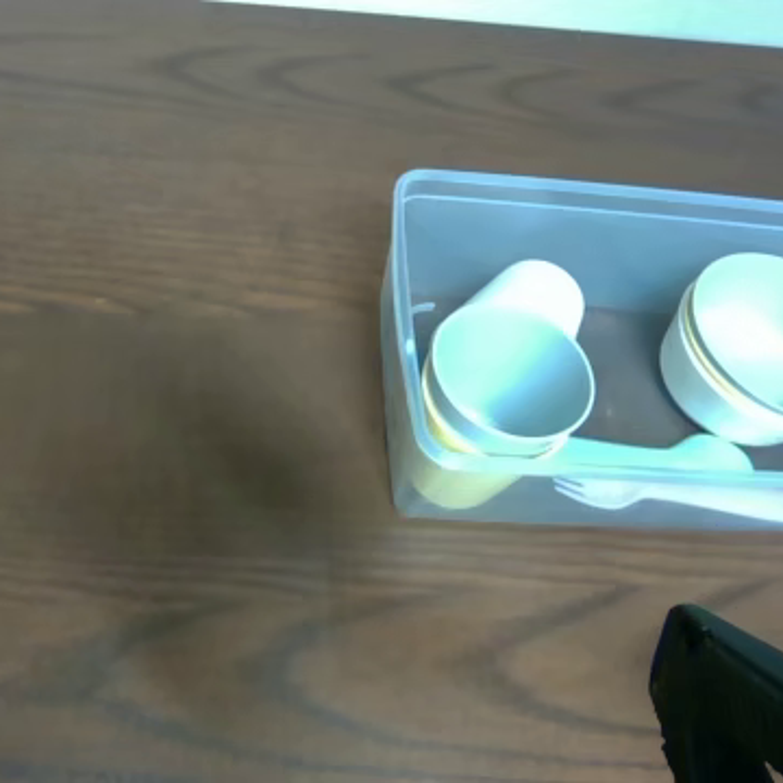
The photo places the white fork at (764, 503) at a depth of 37 cm.
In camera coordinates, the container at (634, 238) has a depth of 43 cm.
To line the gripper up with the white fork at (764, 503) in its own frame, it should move 24 cm to the right and 14 cm down.
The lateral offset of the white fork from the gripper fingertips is 24 cm to the right.
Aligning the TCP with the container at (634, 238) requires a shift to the right.
